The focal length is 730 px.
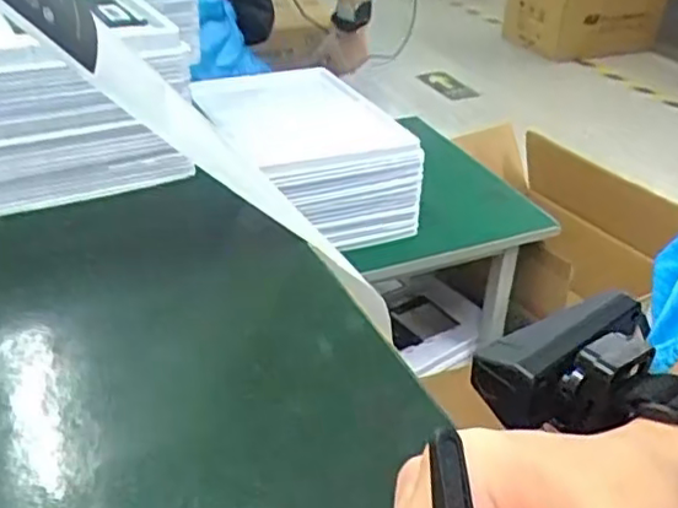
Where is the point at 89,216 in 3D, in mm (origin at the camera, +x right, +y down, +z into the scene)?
(-179, -27, 521)

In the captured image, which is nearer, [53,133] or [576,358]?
[576,358]

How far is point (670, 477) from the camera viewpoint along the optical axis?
21.6 centimetres

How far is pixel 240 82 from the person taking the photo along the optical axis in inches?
40.71

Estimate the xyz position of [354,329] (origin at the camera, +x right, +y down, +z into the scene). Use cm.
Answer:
(0.9, 4.3, 40.9)

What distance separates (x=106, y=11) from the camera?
1.840 feet

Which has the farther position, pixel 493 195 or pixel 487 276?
pixel 487 276

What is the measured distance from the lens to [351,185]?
85.8 cm

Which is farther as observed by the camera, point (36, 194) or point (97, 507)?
point (36, 194)

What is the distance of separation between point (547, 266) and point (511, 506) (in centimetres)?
84.9

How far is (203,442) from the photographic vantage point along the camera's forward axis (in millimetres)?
342

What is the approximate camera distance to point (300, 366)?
1.261 ft

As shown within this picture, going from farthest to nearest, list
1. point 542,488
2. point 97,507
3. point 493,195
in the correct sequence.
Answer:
point 493,195
point 97,507
point 542,488

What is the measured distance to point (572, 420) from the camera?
0.879 ft

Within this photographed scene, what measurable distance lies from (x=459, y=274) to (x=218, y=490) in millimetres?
804

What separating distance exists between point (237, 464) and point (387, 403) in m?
0.080

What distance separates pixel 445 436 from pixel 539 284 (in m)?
0.868

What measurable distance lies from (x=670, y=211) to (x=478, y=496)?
4.614 ft

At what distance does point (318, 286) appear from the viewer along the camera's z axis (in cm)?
44.0

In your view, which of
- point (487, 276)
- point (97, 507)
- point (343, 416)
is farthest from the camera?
point (487, 276)

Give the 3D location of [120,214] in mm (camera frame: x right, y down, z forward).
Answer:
(-158, -29, 528)

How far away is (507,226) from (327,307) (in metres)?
0.602

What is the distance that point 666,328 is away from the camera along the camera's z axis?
0.338 meters
